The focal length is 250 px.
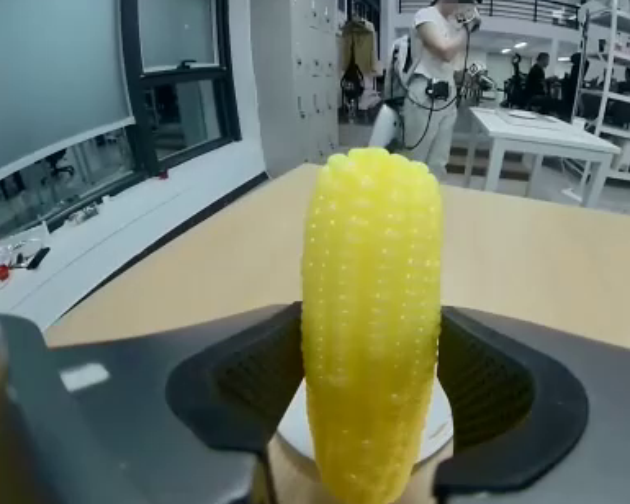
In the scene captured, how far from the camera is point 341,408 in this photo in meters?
0.094

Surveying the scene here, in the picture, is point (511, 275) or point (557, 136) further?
point (557, 136)

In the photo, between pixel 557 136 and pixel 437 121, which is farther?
pixel 437 121

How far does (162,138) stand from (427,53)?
6.837 ft

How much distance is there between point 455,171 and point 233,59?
7.803 feet

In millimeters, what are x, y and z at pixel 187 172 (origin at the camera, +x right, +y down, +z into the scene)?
(-979, -542, 1768)

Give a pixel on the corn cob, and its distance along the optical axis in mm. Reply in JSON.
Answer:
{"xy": [370, 318], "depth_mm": 77}

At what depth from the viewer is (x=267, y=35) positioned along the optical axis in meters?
1.503

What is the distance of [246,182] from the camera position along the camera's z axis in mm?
2195

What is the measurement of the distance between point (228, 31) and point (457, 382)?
2.614 m

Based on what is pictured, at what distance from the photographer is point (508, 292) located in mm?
207

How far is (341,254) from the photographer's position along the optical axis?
0.075m

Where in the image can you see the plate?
[444, 427]

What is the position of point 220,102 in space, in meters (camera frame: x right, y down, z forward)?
(-0.998, -1.378, 2.120)

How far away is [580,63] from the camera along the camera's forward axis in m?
1.117

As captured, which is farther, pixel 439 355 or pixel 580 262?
pixel 580 262

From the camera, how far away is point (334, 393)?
9.2cm

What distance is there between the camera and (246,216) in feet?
1.254

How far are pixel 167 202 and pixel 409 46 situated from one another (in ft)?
5.797
